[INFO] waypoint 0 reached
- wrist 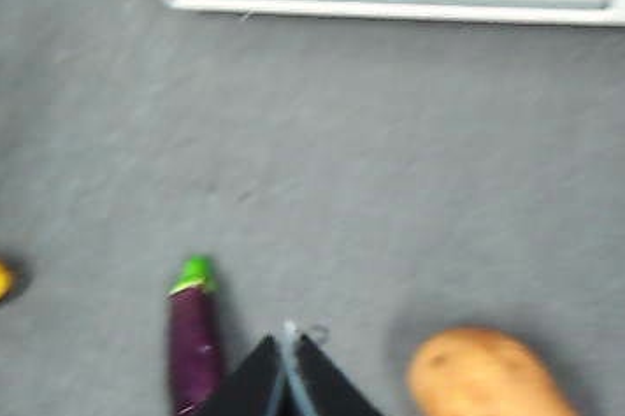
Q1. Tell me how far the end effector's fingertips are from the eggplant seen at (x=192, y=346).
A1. 12.4 in.

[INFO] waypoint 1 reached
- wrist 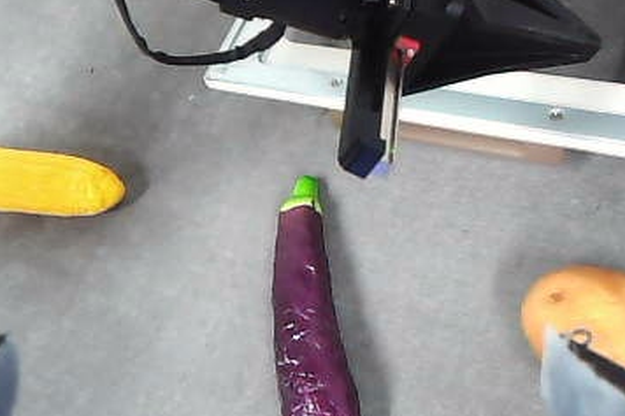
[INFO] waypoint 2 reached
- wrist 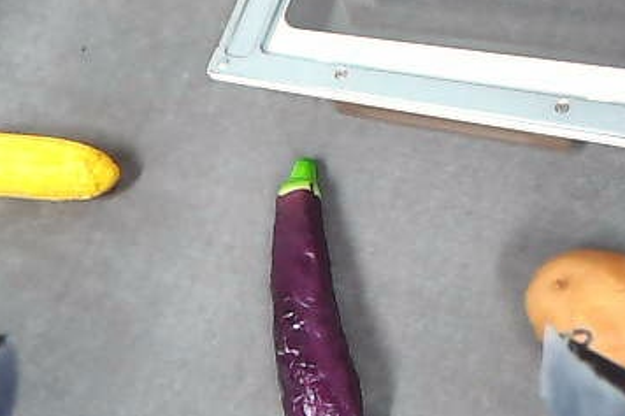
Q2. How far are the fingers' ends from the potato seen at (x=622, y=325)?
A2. 10.0 in.

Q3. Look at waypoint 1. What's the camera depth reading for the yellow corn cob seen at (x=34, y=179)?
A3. 19.9 in.

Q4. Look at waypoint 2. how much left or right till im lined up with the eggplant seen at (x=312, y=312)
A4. Right: 0.5 in.

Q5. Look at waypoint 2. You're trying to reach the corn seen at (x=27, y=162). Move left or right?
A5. Left.

